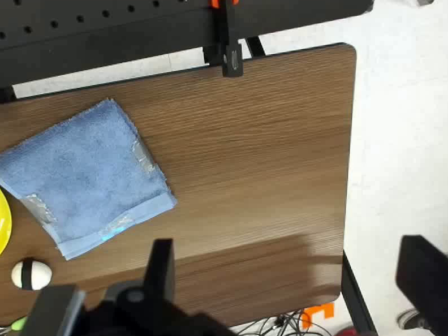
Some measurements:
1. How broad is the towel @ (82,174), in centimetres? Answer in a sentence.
The span of the towel @ (82,174) from edge to edge is 15.9 cm.
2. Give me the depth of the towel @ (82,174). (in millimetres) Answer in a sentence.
The towel @ (82,174) lies at roughly 487 mm from the camera.
